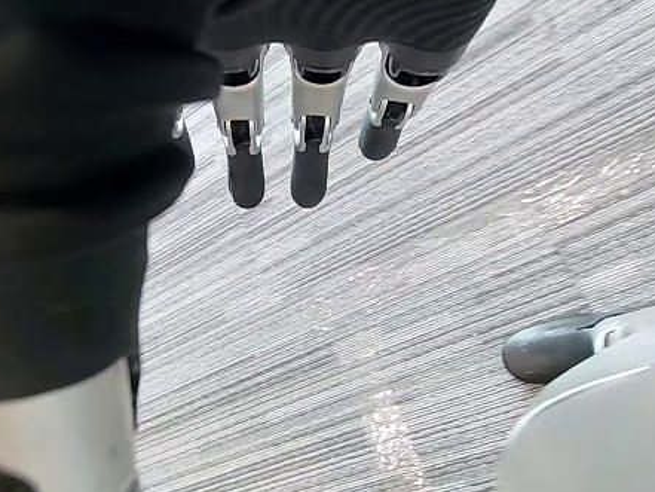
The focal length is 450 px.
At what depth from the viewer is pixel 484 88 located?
579 mm

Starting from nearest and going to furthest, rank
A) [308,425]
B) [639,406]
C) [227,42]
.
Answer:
[227,42]
[639,406]
[308,425]

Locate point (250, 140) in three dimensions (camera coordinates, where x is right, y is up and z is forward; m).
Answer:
(-0.027, 0.037, 0.154)

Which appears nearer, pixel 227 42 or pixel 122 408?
pixel 122 408

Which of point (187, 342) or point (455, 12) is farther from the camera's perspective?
point (187, 342)

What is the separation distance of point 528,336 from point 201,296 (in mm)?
481

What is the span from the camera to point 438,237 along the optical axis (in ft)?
1.921

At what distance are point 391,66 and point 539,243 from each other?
18.57 inches

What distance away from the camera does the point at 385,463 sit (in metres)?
0.596

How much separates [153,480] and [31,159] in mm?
867

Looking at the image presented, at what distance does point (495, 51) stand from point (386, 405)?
47.1 centimetres

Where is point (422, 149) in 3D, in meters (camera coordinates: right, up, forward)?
(0.124, 0.129, 0.603)

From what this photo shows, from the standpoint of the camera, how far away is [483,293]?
22.03 inches

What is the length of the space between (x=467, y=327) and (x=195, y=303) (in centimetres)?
43.0

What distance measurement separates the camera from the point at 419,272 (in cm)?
59.1

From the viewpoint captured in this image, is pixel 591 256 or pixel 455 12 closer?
pixel 455 12

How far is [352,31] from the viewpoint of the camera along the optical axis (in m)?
0.080

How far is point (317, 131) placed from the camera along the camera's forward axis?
0.516 feet

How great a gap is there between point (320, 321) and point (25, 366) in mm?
604

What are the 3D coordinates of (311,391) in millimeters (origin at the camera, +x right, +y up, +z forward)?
(-25, -203, 644)

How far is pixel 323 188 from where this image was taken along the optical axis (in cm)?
19.2

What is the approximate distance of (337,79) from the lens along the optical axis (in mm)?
132

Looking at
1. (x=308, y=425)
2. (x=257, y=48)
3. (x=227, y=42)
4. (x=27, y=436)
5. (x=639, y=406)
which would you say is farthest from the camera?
(x=308, y=425)
